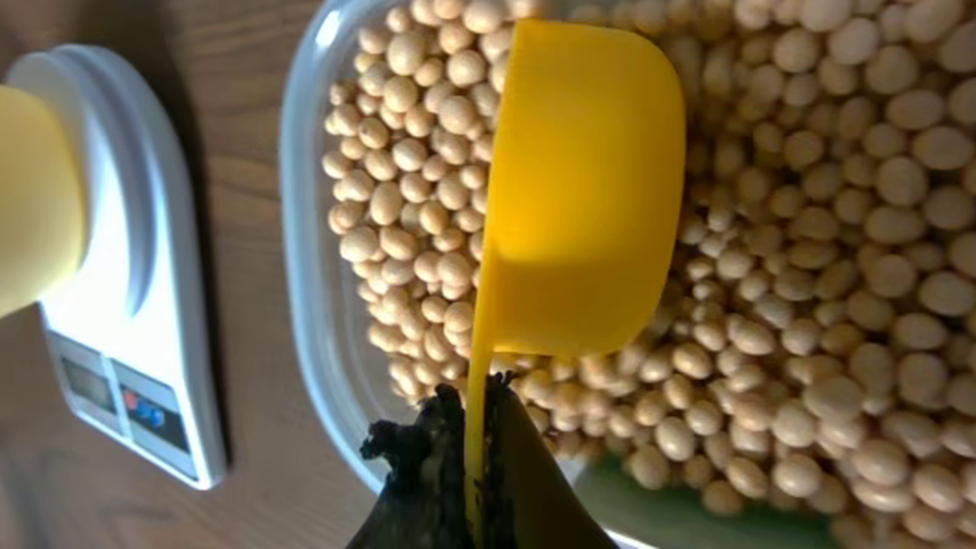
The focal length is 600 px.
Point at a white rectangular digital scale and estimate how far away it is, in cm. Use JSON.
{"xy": [124, 308], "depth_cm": 27.8}
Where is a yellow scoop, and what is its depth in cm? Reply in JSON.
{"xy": [588, 179], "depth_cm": 9.7}
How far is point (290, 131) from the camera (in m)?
0.231
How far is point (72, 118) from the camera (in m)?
0.260
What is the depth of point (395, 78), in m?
0.138
